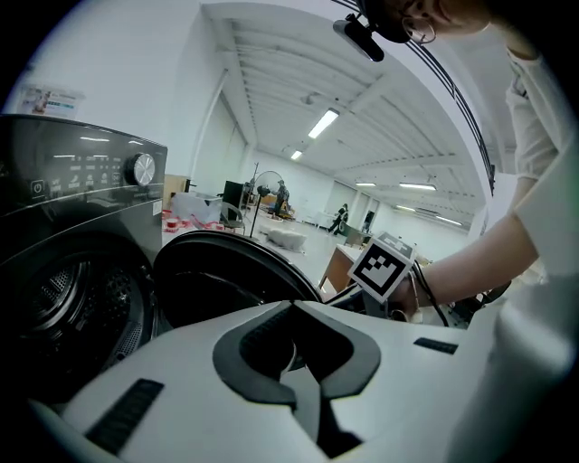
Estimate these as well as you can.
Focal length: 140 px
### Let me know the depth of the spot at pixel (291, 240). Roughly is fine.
Approx. 289 centimeters.

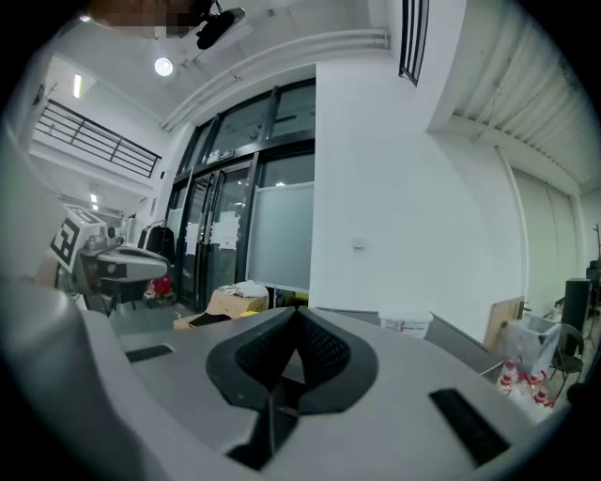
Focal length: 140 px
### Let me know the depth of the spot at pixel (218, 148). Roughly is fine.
Approx. 253 centimeters.

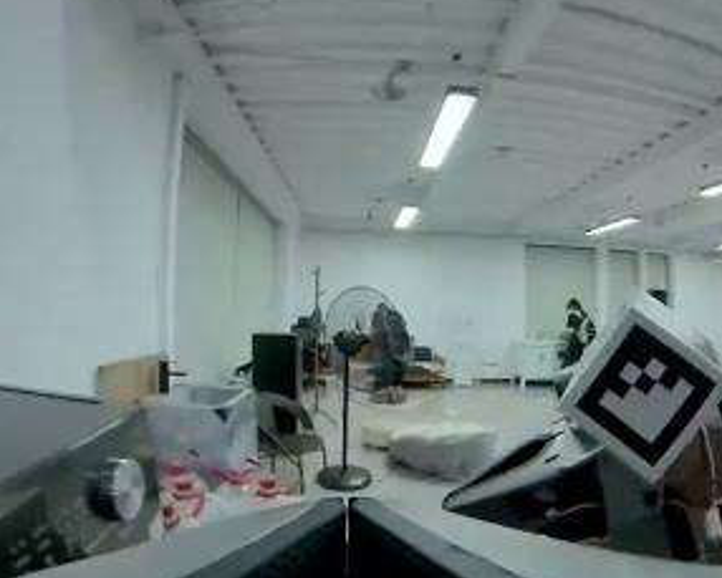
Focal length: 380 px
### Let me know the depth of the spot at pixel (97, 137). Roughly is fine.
Approx. 137 centimeters.

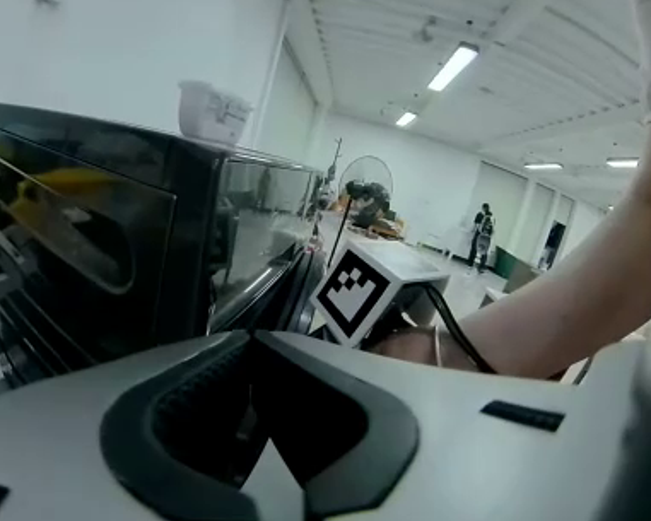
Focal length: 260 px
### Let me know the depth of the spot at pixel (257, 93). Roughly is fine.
Approx. 190 centimeters.

